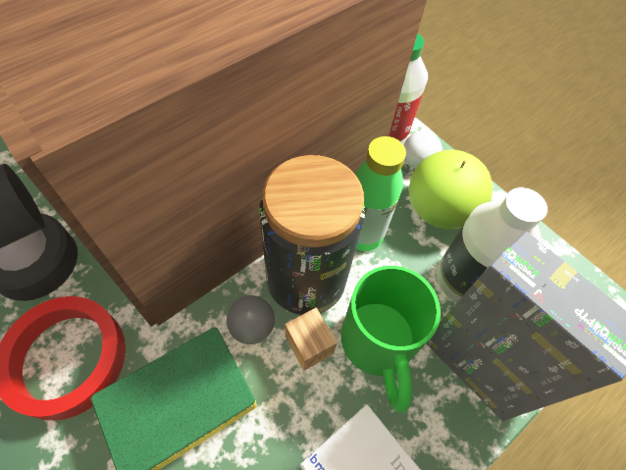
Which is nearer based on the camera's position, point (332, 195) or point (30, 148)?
point (30, 148)

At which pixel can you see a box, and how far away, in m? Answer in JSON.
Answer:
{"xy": [367, 468], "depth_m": 0.354}

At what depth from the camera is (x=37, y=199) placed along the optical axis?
486mm

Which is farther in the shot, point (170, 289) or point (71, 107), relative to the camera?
point (170, 289)

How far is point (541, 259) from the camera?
291 mm

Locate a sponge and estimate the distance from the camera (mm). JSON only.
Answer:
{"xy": [171, 405], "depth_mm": 369}

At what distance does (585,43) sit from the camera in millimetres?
1732

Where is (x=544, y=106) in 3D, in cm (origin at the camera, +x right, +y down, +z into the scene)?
(78.4, -43.8, 156.1)

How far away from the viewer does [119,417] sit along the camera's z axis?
363mm

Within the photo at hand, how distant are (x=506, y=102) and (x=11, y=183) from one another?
156.1 centimetres

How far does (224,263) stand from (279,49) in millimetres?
216

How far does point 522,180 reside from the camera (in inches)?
55.29

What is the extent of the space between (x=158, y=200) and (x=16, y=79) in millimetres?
101

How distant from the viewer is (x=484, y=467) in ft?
1.262

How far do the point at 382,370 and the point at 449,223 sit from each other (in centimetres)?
15.7

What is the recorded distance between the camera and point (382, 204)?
397 millimetres

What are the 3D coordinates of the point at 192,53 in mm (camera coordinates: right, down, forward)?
(-68, -102, 251)

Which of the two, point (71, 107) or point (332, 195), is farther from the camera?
point (332, 195)

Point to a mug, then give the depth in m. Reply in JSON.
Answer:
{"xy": [391, 321], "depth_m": 0.436}

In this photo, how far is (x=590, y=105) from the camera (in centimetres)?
157.2
